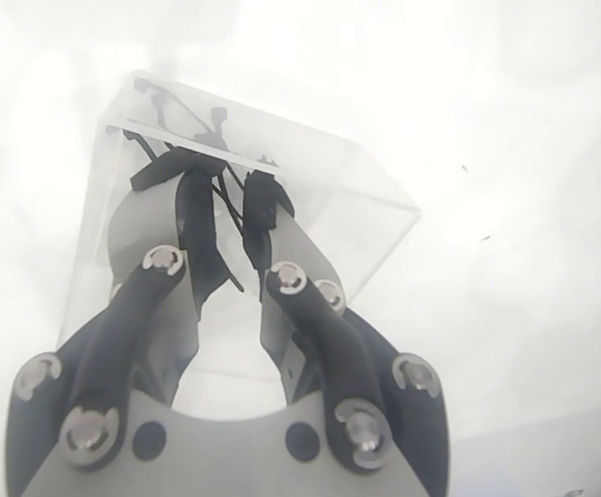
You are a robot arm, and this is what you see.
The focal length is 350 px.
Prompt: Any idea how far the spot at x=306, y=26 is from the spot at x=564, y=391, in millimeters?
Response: 331 mm.

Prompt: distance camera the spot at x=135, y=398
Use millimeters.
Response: 68 mm.

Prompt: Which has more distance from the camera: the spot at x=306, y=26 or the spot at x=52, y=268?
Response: The spot at x=52, y=268.

